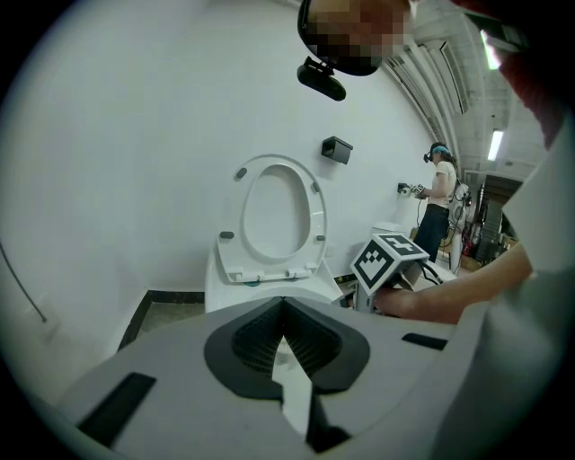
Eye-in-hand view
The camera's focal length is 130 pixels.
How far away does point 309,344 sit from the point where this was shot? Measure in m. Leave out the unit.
0.072

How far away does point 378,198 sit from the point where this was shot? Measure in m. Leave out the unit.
1.115

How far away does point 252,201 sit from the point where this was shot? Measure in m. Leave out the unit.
0.399

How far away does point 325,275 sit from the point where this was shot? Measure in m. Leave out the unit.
0.477

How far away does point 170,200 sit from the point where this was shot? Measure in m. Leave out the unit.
0.535

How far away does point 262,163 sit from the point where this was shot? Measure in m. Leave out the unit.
0.396

